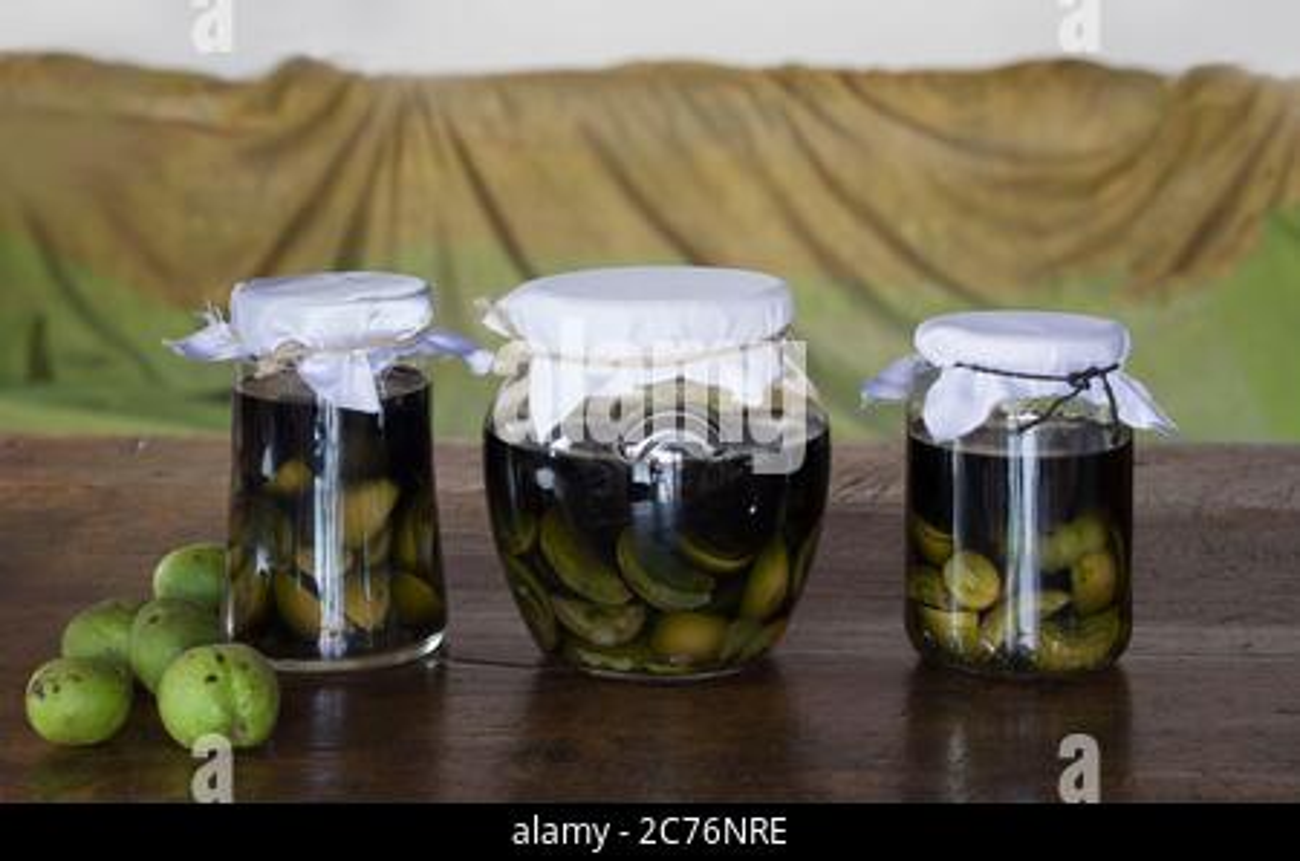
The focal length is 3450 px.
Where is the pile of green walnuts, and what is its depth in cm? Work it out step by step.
Location: (157, 665)
Opposite edges: (27, 689), (255, 651)
Apparent span = √((255 − 27)² + (689 − 651)²) = 231 px
Actual span ≈ 9.4 cm
Depth = focal length × actual span / apparent span = 3450 × 9.4 / 231 = 140.4 cm
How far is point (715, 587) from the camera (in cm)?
145.8
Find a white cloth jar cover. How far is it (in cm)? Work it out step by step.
Location: (330, 330)
Opposite edges: (169, 342), (489, 353)
Apparent span = √((489 − 169)² + (353 − 342)²) = 320 px
Actual span ≈ 13.7 cm
Depth = focal length × actual span / apparent span = 3450 × 13.7 / 320 = 147.7 cm
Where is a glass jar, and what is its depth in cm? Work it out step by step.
Location: (654, 469)
Opposite edges: (642, 270), (668, 677)
Apparent span = √((668 − 642)² + (677 − 270)²) = 408 px
Actual span ≈ 17.2 cm
Depth = focal length × actual span / apparent span = 3450 × 17.2 / 408 = 145.4 cm
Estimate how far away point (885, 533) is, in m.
1.704
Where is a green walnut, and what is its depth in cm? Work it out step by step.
Location: (221, 697)
Opposite edges: (160, 694), (278, 697)
Apparent span = √((278 − 160)² + (697 − 694)²) = 118 px
Actual span ≈ 4.8 cm
Depth = focal length × actual span / apparent span = 3450 × 4.8 / 118 = 140.3 cm
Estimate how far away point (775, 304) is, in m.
1.453
